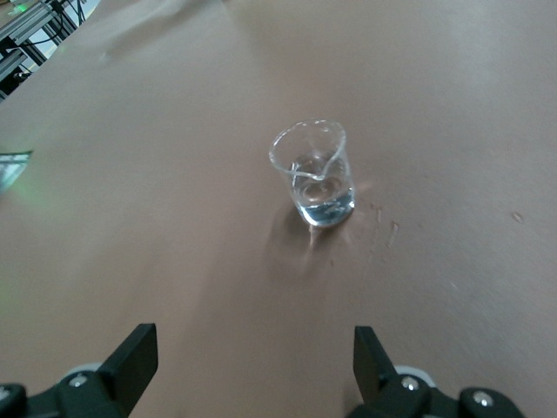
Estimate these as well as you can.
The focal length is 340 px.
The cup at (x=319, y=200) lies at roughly 23 cm from the camera.
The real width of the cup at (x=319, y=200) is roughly 5 cm.
